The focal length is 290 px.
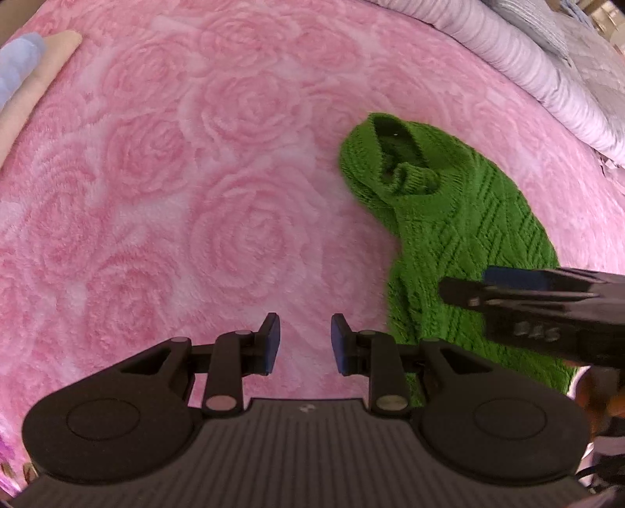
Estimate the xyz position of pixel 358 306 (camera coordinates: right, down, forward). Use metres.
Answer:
(0.045, 0.049, 0.256)

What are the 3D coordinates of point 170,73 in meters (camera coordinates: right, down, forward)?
(-0.149, -0.195, 0.250)

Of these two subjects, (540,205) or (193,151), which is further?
(540,205)

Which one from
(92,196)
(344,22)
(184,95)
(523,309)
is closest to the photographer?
(523,309)

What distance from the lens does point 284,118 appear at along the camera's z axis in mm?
276

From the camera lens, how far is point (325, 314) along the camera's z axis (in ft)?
0.807

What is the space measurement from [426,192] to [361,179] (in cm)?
6.0

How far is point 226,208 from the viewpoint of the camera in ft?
0.792

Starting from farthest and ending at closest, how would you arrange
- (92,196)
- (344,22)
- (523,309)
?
(344,22) → (92,196) → (523,309)

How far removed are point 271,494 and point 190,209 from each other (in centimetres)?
22.9

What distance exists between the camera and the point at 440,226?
0.775ft

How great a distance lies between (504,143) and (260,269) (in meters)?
0.432

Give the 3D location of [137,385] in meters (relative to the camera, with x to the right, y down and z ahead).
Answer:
(-0.044, 0.035, 0.061)

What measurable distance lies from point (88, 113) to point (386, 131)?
12.26 inches

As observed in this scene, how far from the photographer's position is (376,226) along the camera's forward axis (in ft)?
0.915

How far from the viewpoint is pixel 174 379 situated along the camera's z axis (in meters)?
0.070

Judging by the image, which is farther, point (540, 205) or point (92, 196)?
point (540, 205)

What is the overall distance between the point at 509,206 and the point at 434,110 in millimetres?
171

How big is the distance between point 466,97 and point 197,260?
0.452m

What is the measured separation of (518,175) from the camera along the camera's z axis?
371 millimetres

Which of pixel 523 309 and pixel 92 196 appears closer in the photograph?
pixel 523 309

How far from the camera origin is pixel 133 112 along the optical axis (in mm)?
230

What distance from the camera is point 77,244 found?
19.1 cm
